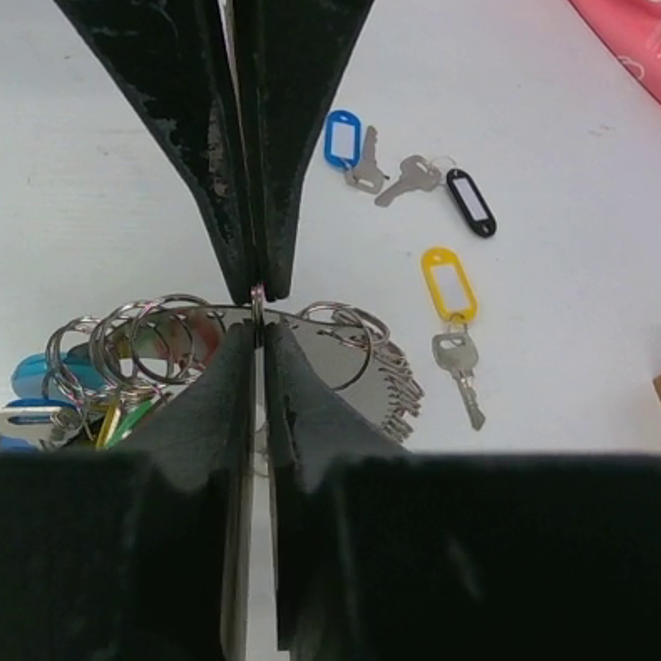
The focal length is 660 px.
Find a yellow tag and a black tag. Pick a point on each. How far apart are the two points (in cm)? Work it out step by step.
Yellow tag: pixel (449, 285), depth ≈ 36.8 cm
Black tag: pixel (471, 201), depth ≈ 39.8 cm
Offset across the image ≈ 5.4 cm
Depth offset = 39.8 − 36.8 = 3.0 cm
Straight-line distance = √(offset across the image² + depth offset²) = √(5.4² + 3.0²) = 6.2 cm
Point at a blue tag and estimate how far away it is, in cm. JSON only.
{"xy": [343, 139], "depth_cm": 40.4}
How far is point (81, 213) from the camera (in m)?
0.340
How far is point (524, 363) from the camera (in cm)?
35.7
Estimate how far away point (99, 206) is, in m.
0.345
